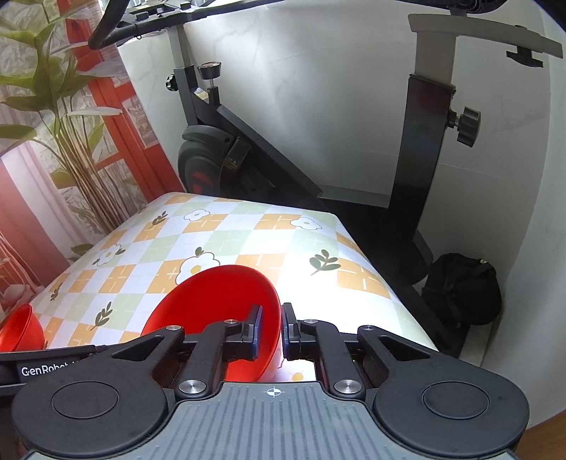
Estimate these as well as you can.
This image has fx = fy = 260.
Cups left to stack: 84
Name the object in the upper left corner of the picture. a leafy green plant
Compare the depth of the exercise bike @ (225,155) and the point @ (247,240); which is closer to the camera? point @ (247,240)
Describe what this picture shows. A black gripper is at a red cup on a table with a checkered, leaf-patterned cloth, with exercise equipment against a white wall behind it.
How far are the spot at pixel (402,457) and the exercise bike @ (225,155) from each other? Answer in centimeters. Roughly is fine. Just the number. 74
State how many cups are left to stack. 84 cups
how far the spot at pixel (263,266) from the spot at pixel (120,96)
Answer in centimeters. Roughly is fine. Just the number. 65
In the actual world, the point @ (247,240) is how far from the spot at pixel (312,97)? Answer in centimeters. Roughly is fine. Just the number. 65
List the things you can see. There are red cups, a patterned tablecloth, an exercise bike, a leafy plant, a black bundle and a black gripper.
